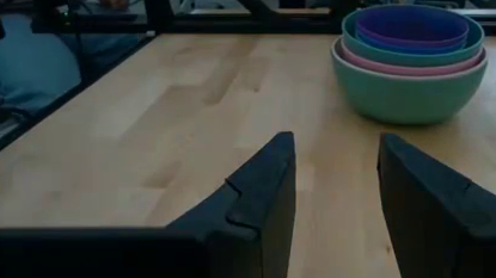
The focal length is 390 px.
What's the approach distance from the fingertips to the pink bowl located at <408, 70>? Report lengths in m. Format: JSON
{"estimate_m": 0.255}

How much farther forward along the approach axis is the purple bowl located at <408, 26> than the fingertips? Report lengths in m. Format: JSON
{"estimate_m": 0.363}

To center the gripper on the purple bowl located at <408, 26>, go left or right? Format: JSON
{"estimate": "right"}

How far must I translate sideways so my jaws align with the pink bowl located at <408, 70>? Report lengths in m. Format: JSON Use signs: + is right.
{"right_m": 0.099}

